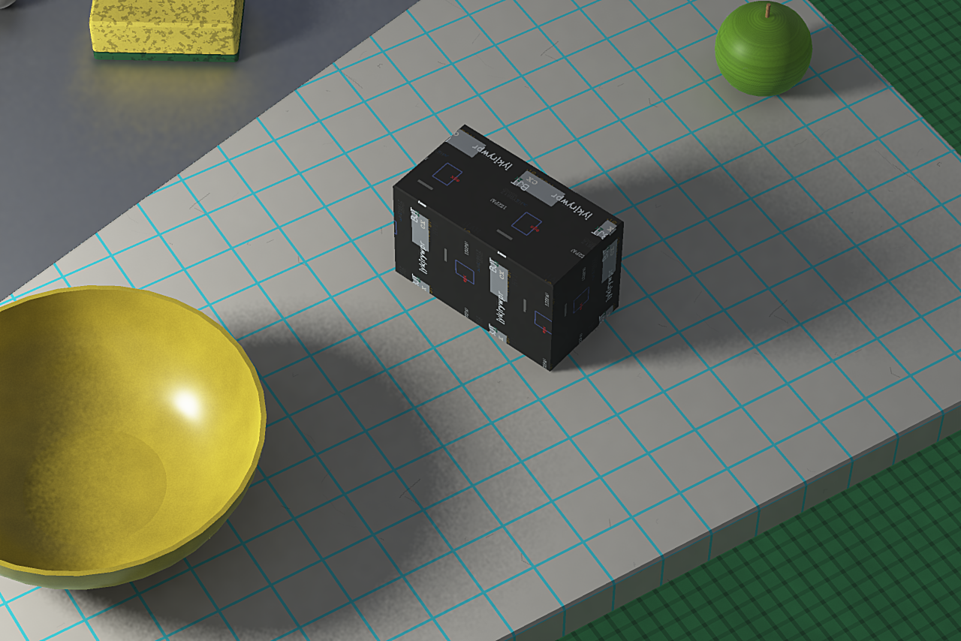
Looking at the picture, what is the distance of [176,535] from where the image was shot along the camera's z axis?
1524mm

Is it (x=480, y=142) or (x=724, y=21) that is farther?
(x=724, y=21)

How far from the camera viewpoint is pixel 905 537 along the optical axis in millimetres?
2559

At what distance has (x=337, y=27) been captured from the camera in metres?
1.790

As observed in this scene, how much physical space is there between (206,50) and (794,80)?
0.371m

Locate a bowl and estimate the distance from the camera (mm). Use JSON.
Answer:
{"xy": [118, 434], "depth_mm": 1576}

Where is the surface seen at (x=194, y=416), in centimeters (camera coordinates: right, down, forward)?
(-16.2, 5.4, 157.1)

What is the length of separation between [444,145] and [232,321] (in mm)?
163

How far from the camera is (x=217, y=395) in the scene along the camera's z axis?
1564mm

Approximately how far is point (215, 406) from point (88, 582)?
0.152 metres

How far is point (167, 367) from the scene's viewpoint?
5.187 ft

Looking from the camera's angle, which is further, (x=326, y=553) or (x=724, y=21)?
(x=724, y=21)

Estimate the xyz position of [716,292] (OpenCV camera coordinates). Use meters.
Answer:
(0.140, -0.017, 1.650)

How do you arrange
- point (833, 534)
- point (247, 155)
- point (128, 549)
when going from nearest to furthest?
point (128, 549)
point (247, 155)
point (833, 534)

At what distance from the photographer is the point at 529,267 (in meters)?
1.560

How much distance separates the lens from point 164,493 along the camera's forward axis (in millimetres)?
1550

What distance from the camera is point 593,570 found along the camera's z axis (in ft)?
4.997

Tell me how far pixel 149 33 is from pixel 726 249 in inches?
15.40
